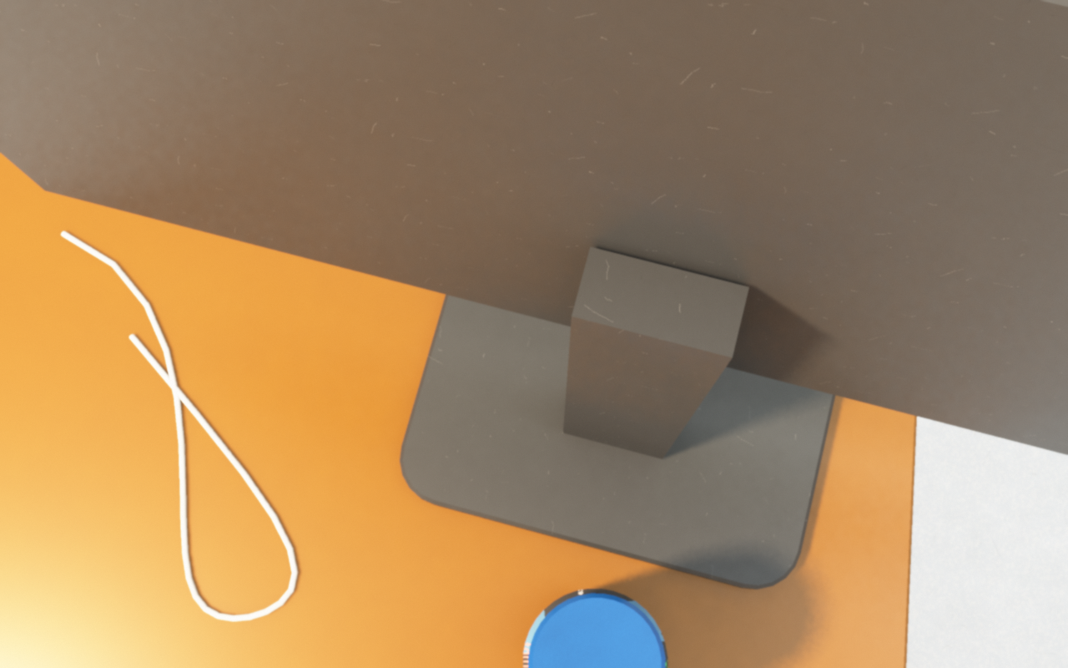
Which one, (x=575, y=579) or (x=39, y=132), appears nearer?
(x=39, y=132)

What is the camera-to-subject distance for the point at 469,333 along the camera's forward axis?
70.6 cm

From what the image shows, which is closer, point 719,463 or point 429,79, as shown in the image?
point 429,79

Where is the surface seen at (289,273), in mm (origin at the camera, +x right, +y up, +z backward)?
(-137, 34, -726)

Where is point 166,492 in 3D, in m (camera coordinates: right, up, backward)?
(-0.199, -0.086, -0.699)

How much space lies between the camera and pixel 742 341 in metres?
0.51

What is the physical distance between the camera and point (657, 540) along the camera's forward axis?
681 millimetres

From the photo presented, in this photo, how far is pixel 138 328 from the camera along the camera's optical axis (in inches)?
28.33

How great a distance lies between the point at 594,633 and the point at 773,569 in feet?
0.48

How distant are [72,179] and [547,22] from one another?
0.33m

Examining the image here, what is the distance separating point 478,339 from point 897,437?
0.23m

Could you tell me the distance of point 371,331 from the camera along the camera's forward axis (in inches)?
28.25

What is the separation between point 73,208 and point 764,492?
419 millimetres

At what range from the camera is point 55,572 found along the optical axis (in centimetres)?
69.1

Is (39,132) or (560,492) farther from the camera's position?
(560,492)

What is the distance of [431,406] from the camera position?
69.8 cm

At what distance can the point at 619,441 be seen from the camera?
2.195 feet
